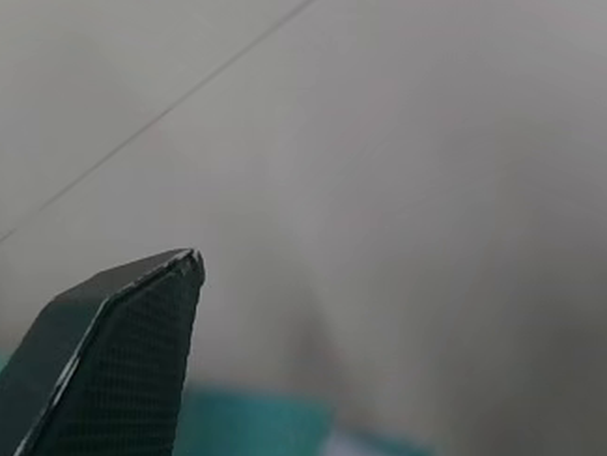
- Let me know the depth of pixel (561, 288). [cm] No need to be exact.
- 12cm
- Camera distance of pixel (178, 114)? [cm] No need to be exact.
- 21cm
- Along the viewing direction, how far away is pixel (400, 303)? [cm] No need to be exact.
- 14cm
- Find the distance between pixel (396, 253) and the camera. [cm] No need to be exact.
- 14cm
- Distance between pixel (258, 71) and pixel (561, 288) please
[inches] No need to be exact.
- 4in
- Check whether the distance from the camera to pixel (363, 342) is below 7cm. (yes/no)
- no
